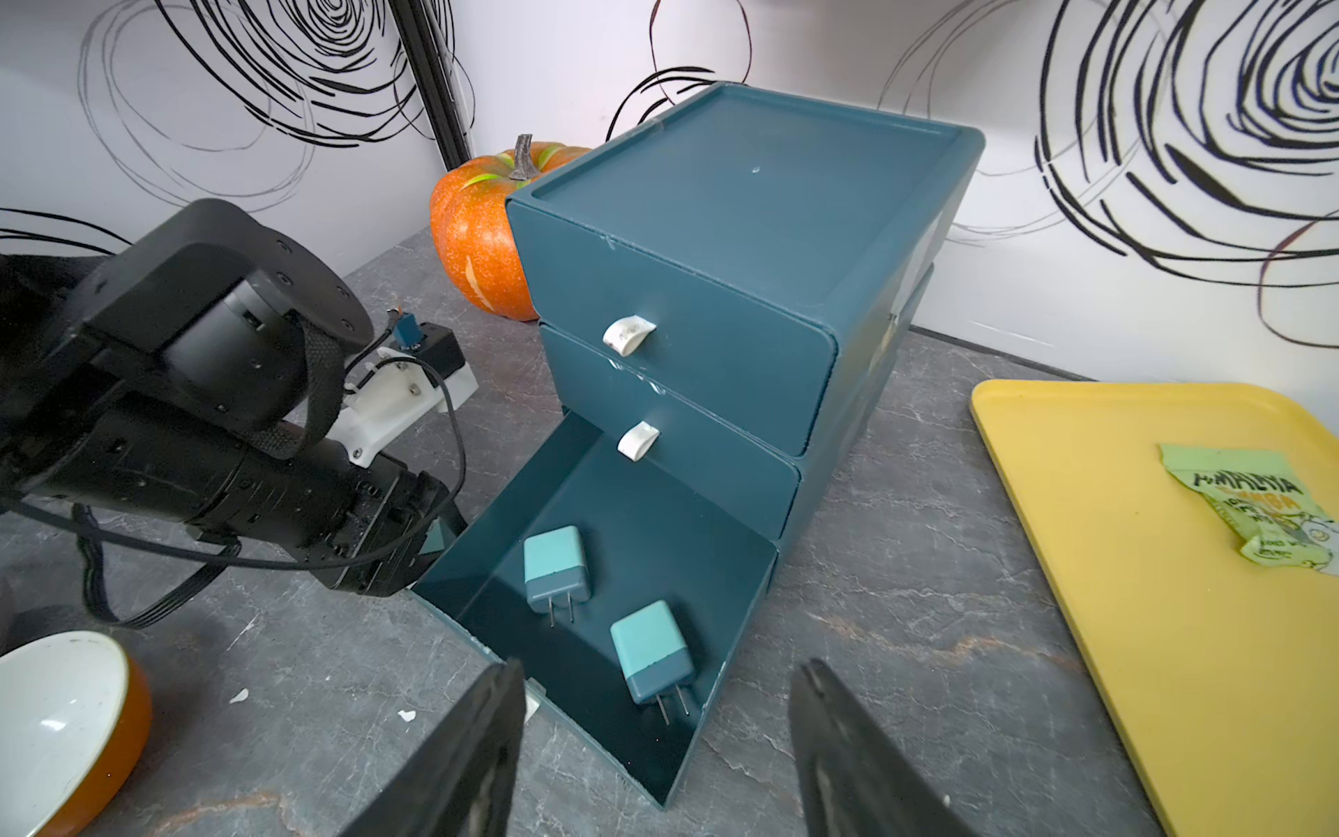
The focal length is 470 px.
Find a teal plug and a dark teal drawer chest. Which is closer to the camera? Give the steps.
Teal plug: at (555, 556), depth: about 32.8 cm
Dark teal drawer chest: at (732, 245), depth: about 20.9 cm
Compare the depths: 20.9 < 32.8
Closer to the camera: dark teal drawer chest
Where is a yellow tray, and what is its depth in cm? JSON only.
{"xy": [1206, 635], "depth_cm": 30.2}
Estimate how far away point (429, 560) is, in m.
0.293
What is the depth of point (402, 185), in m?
0.716
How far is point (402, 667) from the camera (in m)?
0.316
